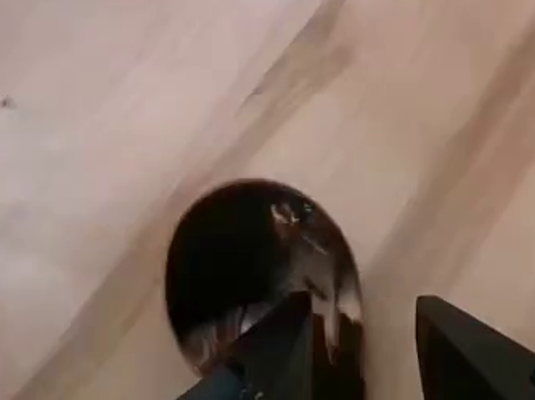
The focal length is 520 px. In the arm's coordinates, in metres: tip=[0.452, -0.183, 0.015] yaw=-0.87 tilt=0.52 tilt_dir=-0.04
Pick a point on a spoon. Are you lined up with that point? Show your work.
Spoon: at (259, 248)
Where the gripper would land: (336, 316)
Error right in the image ≈ -0.019 m
Error up in the image ≈ 0.016 m
Image right, in the arm's axes = (cos(yaw), sin(yaw)) = (cos(-0.87), sin(-0.87)) = (0.645, -0.764)
Image up, in the arm's axes = (-sin(yaw), cos(yaw)) = (0.764, 0.645)
Move = error right × image right + error up × image up = -0.019 × (0.645, -0.764) + 0.016 × (0.764, 0.645) = (0.000, 0.025) m
New position = tip + move = (0.452, -0.183) + (0.000, 0.025) = (0.452, -0.158) m
Length of the move = √(0.000² + 0.025²) = 0.025 m
Lined up (within 0.02 m)? 0.025 ≥ 0.02, so no
